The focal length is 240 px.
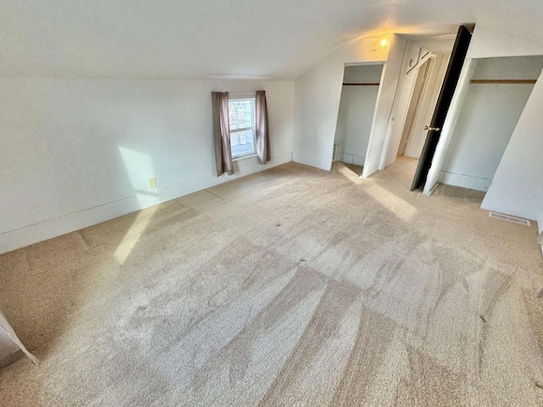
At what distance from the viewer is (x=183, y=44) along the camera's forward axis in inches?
85.9

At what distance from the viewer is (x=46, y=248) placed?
7.54ft

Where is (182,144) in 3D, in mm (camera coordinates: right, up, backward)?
(-1174, 772, -3195)

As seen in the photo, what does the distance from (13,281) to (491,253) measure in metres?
4.12

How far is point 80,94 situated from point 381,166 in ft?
14.4

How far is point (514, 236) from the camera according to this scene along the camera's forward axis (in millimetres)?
2512

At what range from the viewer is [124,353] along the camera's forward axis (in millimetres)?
1420

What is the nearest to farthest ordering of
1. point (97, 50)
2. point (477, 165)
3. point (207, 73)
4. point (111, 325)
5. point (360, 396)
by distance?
point (360, 396) < point (111, 325) < point (97, 50) < point (207, 73) < point (477, 165)

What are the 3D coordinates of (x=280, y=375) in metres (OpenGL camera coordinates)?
(0.05, -0.94, -1.30)

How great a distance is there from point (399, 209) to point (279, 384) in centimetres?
255

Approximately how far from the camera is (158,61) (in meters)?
2.34

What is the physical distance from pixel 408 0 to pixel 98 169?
3.33 m

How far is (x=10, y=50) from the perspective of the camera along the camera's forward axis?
1.68 m

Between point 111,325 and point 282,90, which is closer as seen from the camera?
point 111,325

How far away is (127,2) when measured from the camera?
1.55m

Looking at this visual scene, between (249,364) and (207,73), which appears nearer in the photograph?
(249,364)

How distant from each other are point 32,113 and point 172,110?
4.19 ft

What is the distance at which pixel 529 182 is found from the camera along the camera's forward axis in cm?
274

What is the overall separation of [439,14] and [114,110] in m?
3.36

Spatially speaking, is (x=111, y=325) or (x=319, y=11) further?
(x=319, y=11)

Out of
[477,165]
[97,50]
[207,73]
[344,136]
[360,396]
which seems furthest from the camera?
[344,136]

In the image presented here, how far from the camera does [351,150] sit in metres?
4.85

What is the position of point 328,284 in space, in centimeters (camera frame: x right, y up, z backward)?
(45, -64, -190)
